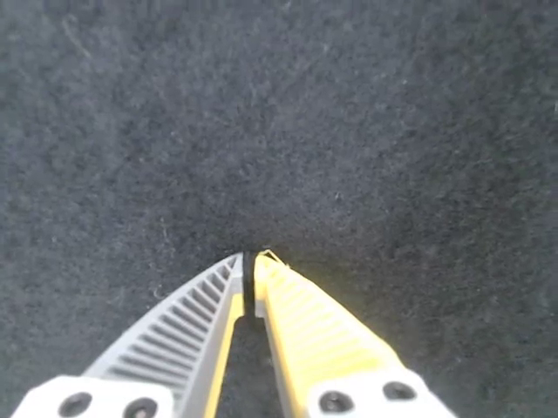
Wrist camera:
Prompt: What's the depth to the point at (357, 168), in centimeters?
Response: Around 10.1 cm.

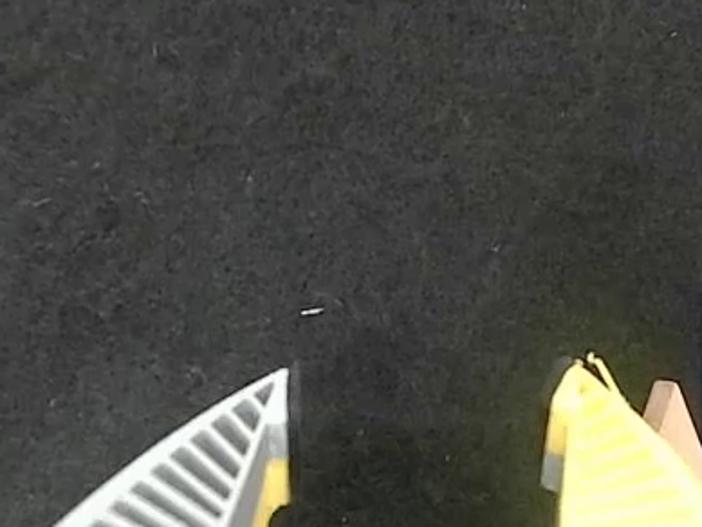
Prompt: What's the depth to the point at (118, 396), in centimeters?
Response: Around 14.8 cm.

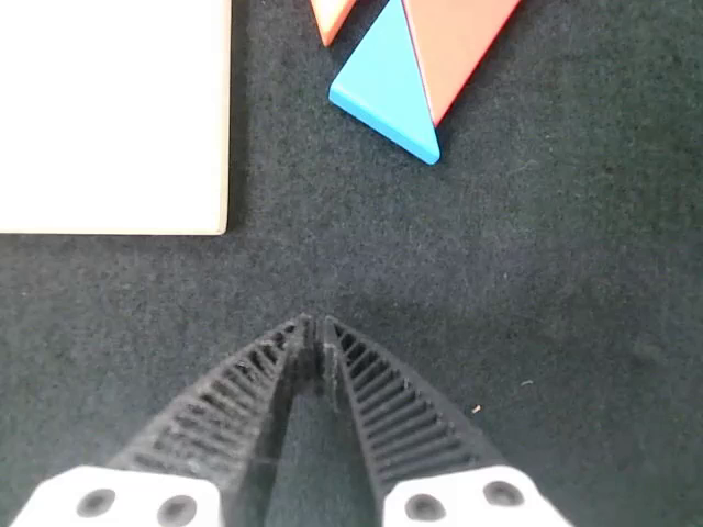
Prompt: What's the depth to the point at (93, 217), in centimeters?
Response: Around 13.9 cm.

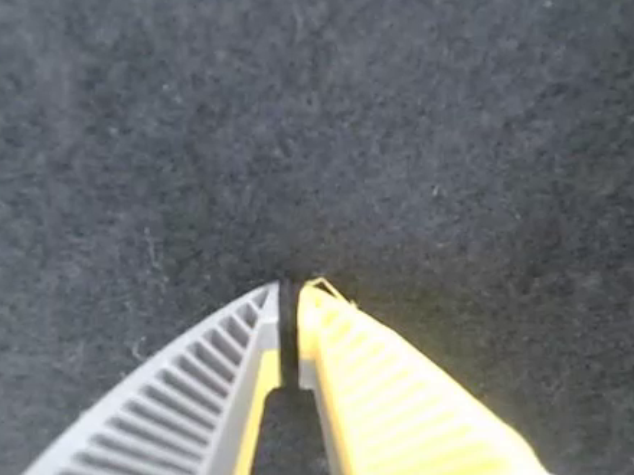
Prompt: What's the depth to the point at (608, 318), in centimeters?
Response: Around 11.6 cm.

